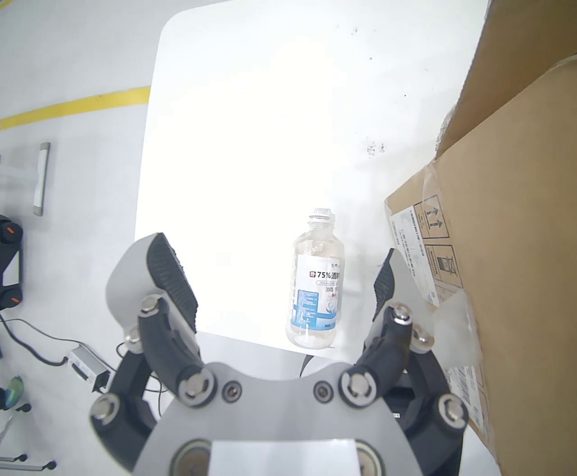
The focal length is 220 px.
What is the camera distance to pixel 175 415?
0.05 m

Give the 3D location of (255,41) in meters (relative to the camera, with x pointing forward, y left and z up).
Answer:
(0.350, 0.043, 0.339)

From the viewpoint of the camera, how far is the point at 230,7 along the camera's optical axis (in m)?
0.36

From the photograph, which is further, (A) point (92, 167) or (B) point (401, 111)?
(A) point (92, 167)

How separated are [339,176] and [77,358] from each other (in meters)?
1.65

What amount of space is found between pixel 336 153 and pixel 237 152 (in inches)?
6.24

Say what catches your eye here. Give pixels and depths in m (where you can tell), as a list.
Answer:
- white table (252, 112): 0.350 m
- cardboard box (519, 181)
- small clear bottle (315, 288)

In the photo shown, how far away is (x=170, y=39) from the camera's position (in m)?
0.39

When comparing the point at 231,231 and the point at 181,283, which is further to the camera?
the point at 231,231

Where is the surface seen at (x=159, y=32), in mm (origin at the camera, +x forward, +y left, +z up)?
(1109, 681, 1162)

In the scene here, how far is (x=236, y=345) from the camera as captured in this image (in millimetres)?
986

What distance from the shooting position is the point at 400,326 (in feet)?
0.25

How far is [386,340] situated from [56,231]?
1.83 m

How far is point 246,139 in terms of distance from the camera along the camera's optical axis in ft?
1.15

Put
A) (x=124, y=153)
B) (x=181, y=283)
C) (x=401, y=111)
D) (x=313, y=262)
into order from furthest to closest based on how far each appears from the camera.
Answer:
1. (x=124, y=153)
2. (x=401, y=111)
3. (x=313, y=262)
4. (x=181, y=283)

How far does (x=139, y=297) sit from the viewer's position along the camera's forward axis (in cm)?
8.0

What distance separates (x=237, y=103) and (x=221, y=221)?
0.656 feet

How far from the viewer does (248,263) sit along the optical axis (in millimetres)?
348
